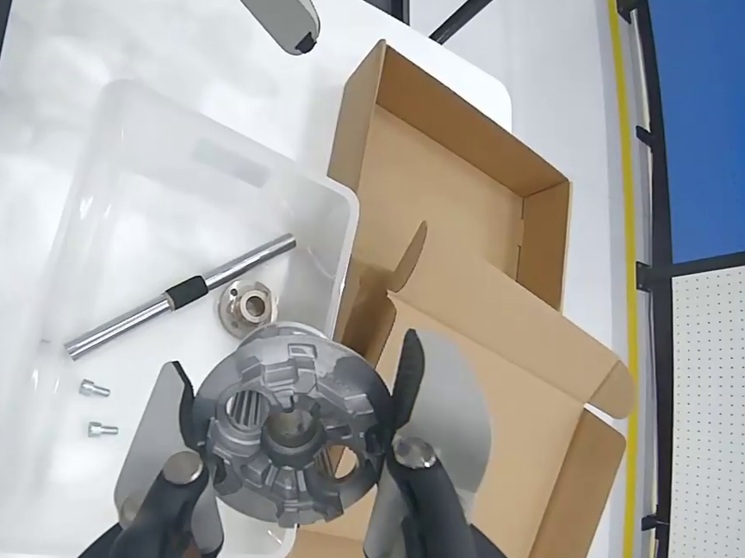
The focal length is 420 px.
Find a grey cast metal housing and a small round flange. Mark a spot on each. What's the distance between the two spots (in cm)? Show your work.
Grey cast metal housing: at (288, 428), depth ≈ 11.4 cm
Small round flange: at (245, 304), depth ≈ 37.5 cm
Offset across the image ≈ 7.4 cm
Depth offset = 37.5 - 11.4 = 26.1 cm
Total distance = √(offset across the image² + depth offset²) = √(7.4² + 26.1²) = 27.1 cm
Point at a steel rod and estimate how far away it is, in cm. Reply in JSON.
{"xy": [180, 294], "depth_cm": 36.3}
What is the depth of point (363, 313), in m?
0.38
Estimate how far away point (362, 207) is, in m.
0.46
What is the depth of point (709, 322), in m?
1.62
